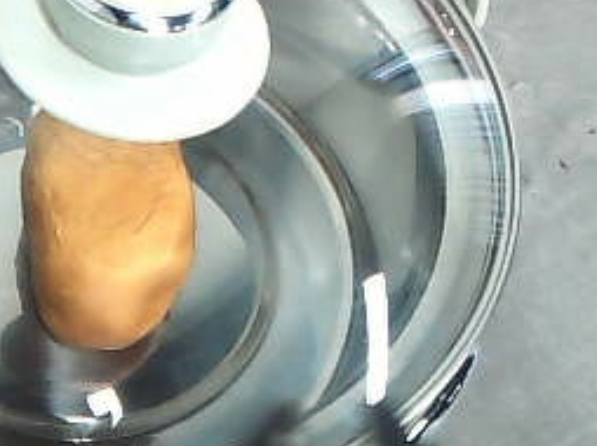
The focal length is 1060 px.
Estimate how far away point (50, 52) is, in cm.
26.2
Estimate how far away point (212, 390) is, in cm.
37.6
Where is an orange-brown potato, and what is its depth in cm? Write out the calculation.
Position in the image: (111, 214)
Opposite edges: (27, 231), (193, 231)
Size in the image = 193 - 27 = 166 px
Physical size ≈ 5.1 cm
Distance = focal length * physical size / size in the image = 1060 * 5.1 / 166 = 32.6 cm
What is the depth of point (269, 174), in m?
0.422
